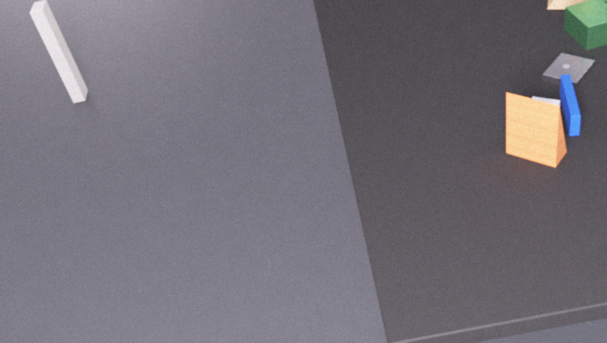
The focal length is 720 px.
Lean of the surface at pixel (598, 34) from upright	0°
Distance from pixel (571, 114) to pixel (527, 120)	8.7 cm
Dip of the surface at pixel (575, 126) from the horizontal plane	90°
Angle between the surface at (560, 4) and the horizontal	90°
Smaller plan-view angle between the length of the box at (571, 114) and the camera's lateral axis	83°
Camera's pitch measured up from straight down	50°
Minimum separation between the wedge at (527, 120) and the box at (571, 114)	3.3 cm
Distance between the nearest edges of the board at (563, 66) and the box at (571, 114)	1.6 cm
